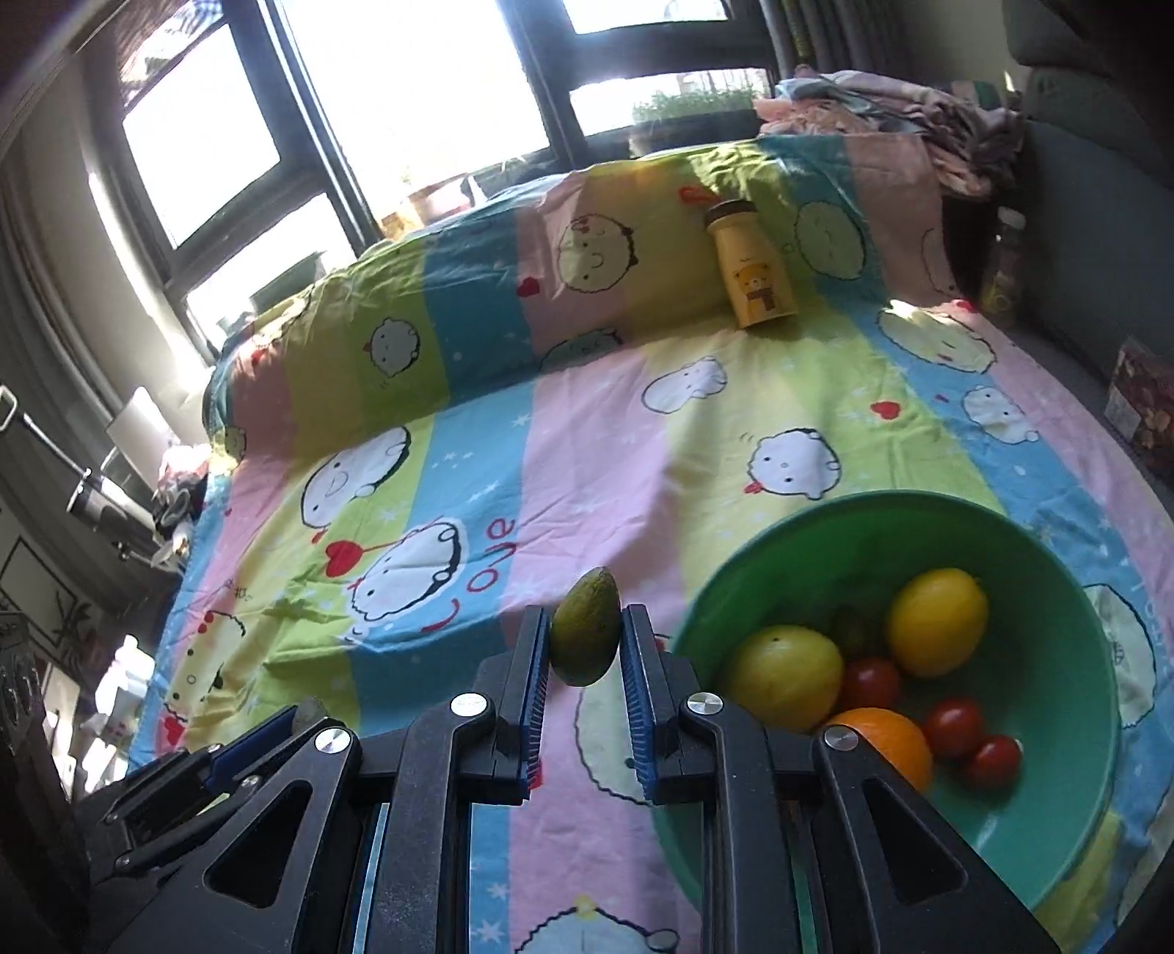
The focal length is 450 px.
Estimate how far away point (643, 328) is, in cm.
49.5
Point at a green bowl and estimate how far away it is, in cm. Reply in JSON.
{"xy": [830, 529], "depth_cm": 19.1}
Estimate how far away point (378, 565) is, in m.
0.348
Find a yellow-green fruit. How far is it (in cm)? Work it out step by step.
Pixel: (585, 637)
Edge pixels: (549, 627), (621, 627)
Apparent span = 621 − 549 = 72 px
Real span ≈ 1.8 cm
Distance = focal length × real span / apparent span = 450 × 1.8 / 72 = 11.2 cm
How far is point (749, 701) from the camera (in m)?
0.164
